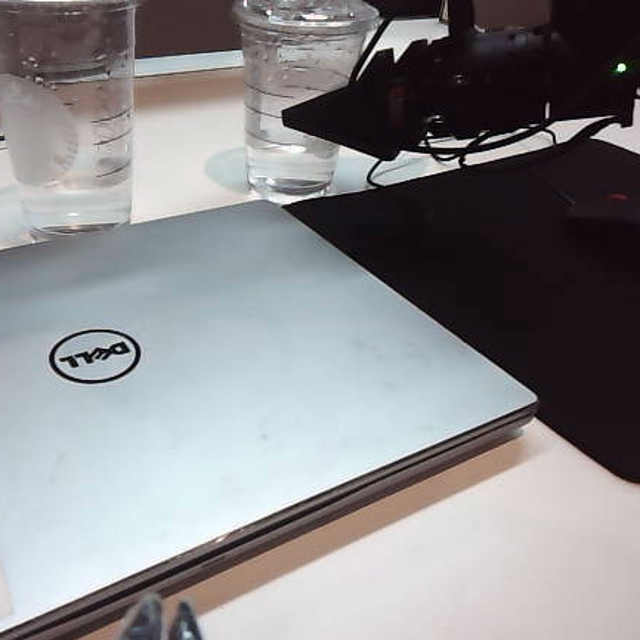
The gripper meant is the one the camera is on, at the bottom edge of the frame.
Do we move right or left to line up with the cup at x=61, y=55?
left
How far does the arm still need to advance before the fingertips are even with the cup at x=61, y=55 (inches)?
about 11.9 inches
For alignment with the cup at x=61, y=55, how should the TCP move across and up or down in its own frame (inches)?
left by 3.1 inches / up by 1.9 inches
